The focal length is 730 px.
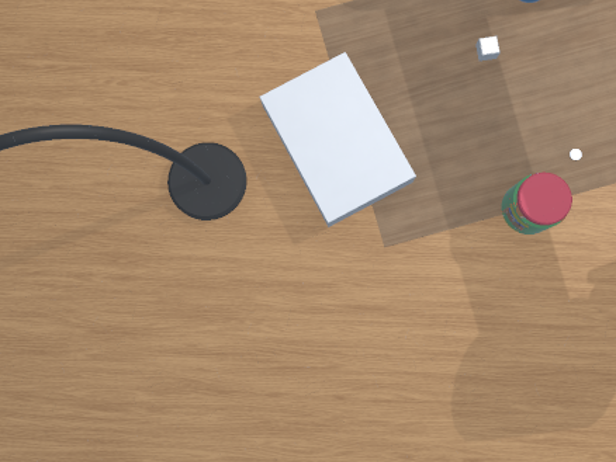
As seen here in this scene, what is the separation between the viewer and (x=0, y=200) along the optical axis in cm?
118.0

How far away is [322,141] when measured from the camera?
1115 millimetres

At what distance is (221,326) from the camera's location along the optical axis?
1141 millimetres

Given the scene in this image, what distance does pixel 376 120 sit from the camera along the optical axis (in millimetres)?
1116

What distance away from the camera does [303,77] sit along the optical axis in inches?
44.44

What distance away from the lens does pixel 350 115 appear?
1118 millimetres
